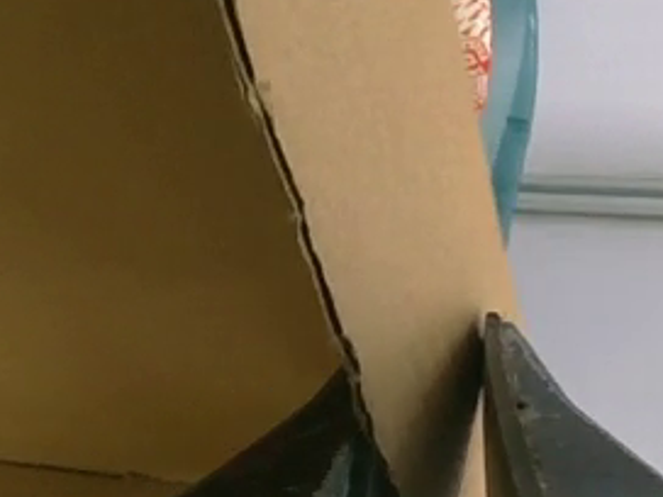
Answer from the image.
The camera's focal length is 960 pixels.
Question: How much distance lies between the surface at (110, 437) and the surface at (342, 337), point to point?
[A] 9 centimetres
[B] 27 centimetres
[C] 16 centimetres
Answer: [C]

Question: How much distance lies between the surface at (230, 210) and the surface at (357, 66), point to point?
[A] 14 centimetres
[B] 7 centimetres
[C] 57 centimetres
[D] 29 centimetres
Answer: [B]

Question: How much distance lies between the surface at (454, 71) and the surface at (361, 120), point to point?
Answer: 3 centimetres.

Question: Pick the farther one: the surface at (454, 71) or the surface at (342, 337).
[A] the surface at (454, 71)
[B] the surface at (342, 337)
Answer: [A]

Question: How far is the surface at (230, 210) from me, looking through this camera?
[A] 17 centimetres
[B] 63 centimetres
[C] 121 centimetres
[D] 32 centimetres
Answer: [A]

